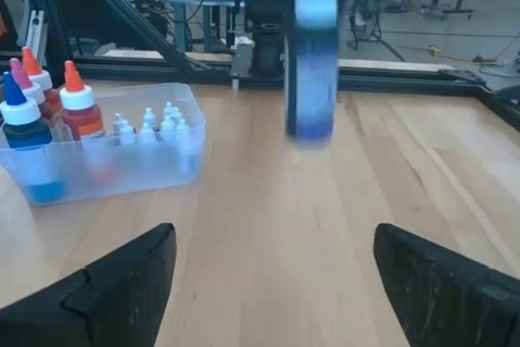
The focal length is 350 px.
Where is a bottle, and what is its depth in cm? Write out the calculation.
Position in the image: (313, 63)
Opposite edges: (284, 65), (338, 65)
Span in pixels = 338 - 284 = 54 px
Physical span ~ 3.3 cm
Distance = focal length * physical span / span in pixels = 350 * 3.3 / 54 = 21.4 cm
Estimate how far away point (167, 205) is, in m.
0.34
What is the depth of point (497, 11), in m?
4.09
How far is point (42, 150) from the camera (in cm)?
29.9
